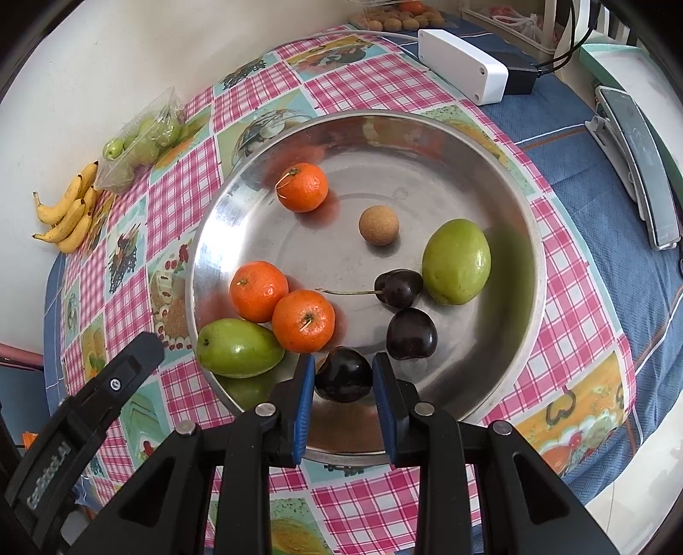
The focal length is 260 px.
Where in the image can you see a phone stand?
(614,151)

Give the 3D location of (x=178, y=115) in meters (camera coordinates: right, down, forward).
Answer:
(-0.247, -0.271, 0.273)

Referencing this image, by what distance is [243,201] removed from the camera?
0.193m

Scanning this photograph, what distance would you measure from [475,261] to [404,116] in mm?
118

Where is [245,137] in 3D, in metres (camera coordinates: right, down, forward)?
(-0.105, -0.173, 0.240)

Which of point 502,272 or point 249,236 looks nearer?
point 502,272

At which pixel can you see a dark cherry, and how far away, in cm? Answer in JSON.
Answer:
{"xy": [342, 375], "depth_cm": 11.4}

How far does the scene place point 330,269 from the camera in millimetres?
180

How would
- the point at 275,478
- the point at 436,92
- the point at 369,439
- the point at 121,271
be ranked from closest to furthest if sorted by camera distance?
the point at 369,439, the point at 275,478, the point at 436,92, the point at 121,271

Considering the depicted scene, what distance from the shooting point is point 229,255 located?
194mm

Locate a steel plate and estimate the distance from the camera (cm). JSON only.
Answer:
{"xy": [455, 178], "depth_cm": 15.8}

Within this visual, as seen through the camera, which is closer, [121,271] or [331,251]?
[331,251]

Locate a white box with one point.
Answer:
(462, 66)

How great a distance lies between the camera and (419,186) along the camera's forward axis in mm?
173

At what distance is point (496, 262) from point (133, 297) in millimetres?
355

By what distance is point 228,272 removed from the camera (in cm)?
19.4

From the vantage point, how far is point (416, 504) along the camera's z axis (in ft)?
0.407

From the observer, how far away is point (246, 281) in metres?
0.155

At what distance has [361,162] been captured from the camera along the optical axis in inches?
7.41

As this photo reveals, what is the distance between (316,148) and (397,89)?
12.2cm

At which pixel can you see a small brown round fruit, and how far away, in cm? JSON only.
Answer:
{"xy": [378, 226], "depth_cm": 15.5}

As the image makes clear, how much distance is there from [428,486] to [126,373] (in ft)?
0.416
